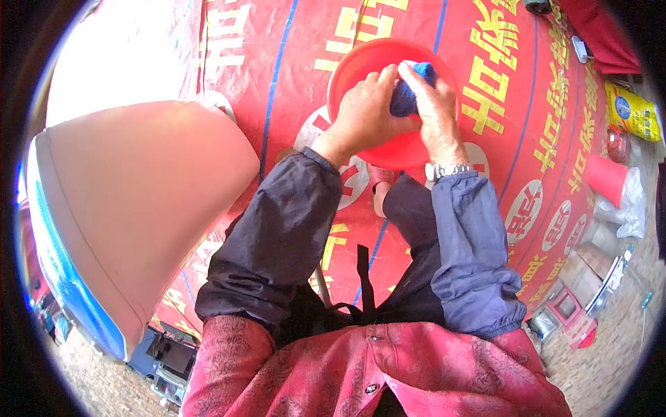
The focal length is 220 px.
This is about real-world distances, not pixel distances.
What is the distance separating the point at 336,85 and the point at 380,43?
0.460ft

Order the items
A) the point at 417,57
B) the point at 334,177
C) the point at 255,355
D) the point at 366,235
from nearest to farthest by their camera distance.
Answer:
the point at 255,355 → the point at 334,177 → the point at 417,57 → the point at 366,235

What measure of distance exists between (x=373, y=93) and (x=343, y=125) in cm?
5.4

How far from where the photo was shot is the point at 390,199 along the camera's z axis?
0.63 m

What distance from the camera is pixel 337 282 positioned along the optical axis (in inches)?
38.87

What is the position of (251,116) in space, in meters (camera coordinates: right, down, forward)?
(-0.334, -0.329, 0.645)

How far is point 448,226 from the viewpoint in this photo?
237mm

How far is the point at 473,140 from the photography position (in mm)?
711

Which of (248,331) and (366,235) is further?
(366,235)

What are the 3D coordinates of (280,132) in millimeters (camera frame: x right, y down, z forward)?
(-227, -270, 679)

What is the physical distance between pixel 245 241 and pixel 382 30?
74.8cm

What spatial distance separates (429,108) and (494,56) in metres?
0.78

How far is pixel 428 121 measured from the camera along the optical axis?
0.771ft

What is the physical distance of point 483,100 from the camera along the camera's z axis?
0.63 meters

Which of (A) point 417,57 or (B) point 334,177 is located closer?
(B) point 334,177

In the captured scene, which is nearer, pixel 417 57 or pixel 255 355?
pixel 255 355

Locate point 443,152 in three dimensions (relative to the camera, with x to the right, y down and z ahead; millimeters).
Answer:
(119, -71, 238)

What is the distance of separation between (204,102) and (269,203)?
0.71 m

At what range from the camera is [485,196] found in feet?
0.74

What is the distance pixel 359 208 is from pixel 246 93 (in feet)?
1.97

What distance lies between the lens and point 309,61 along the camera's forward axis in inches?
22.51

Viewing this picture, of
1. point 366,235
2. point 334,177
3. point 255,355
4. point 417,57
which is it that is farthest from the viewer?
point 366,235

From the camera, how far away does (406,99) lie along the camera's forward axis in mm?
252
